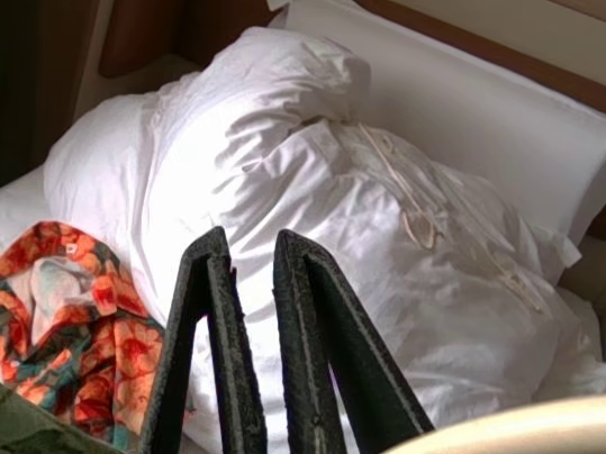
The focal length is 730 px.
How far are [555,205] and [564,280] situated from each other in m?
0.476

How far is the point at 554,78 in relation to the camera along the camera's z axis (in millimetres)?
1383

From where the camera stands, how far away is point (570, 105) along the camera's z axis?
51.96 inches

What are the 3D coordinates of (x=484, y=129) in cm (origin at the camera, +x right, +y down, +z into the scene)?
(30.7, -16.6, 133.1)

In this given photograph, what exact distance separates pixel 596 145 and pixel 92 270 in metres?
0.858

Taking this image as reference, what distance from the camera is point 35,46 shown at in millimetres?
2026

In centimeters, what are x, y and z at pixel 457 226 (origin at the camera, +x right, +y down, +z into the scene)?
(22.5, 0.2, 113.1)

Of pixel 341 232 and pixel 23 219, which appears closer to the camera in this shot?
pixel 341 232

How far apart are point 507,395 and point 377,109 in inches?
22.55

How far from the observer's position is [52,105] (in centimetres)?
206.5

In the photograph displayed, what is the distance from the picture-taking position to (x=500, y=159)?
1341 millimetres

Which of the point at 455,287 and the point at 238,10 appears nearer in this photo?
the point at 455,287

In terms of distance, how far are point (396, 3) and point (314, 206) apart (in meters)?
0.595

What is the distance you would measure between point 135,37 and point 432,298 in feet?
2.997

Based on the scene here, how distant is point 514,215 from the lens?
132.8 centimetres

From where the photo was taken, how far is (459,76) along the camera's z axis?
131.8 centimetres

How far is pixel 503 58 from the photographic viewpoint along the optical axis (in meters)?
1.377

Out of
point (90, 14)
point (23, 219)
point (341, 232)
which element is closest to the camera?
point (341, 232)

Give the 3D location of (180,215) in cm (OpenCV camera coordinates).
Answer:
(-17.8, -1.6, 103.0)

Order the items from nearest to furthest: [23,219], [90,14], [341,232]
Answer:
[341,232]
[23,219]
[90,14]

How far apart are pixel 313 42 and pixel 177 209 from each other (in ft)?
1.122

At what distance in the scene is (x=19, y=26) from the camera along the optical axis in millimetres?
1978

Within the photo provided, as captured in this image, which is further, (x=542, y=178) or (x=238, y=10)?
(x=238, y=10)
